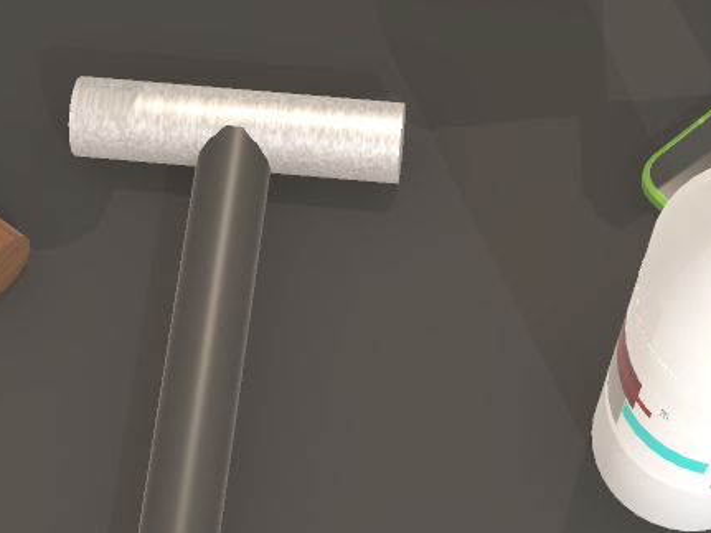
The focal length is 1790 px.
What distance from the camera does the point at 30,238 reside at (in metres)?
0.602

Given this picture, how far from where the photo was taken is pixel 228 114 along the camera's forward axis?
1.934ft

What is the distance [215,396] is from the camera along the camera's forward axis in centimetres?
55.3

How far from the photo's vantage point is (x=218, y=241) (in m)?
0.572

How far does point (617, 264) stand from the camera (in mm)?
594

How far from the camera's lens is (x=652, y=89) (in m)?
0.620
